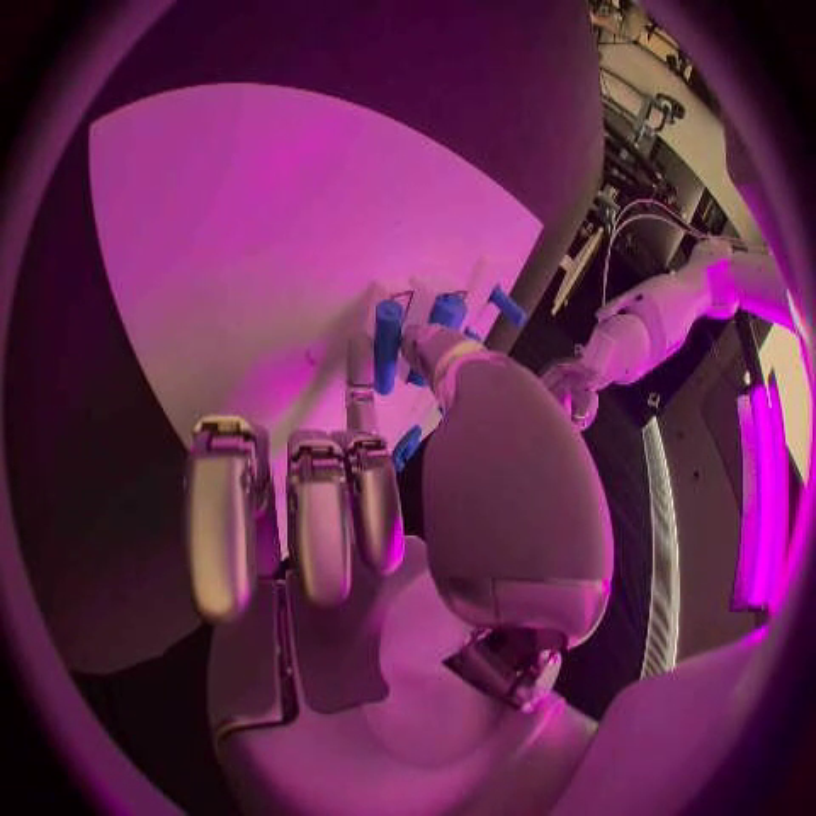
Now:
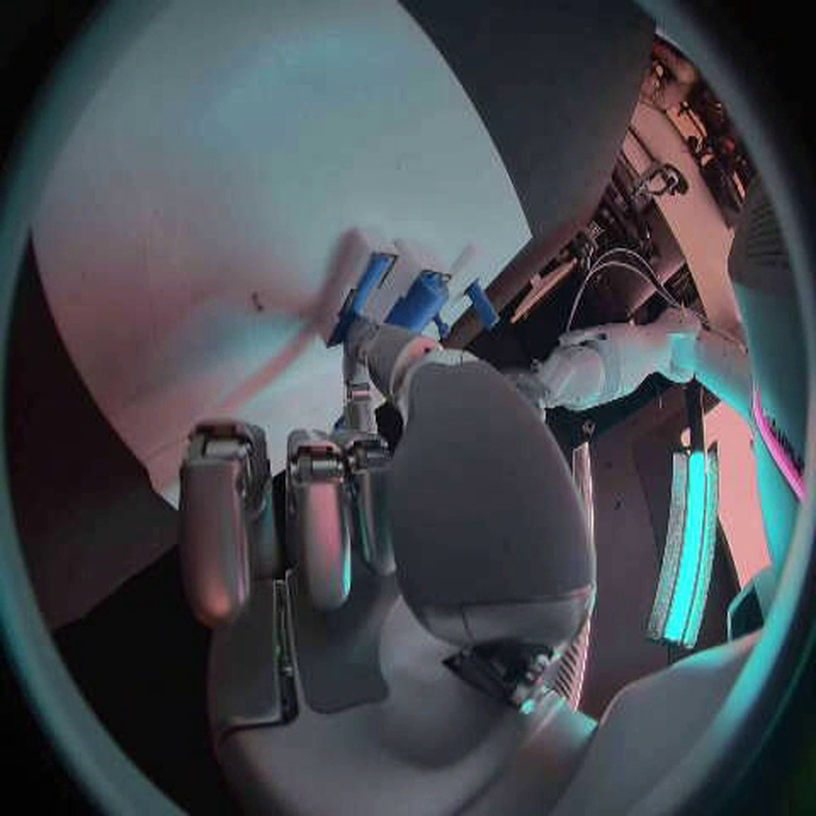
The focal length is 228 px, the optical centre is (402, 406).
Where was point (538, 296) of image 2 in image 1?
[573, 278]
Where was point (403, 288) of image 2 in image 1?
[424, 315]
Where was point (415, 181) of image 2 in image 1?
[413, 224]
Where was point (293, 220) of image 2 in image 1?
[323, 289]
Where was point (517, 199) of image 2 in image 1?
[514, 198]
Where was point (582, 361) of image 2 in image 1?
[622, 330]
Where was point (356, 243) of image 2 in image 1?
[376, 291]
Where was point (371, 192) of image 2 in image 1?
[379, 248]
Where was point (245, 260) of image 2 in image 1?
[293, 328]
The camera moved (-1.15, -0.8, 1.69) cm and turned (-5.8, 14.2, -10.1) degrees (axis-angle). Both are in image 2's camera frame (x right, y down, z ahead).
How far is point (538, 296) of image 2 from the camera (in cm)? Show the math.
In image 1: (573, 278)
Lens distortion: too large to triangulate
Depth ≈ 125.2 cm
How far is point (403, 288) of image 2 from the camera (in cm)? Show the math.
In image 1: (424, 315)
Lens distortion: too large to triangulate
Depth ≈ 12.1 cm
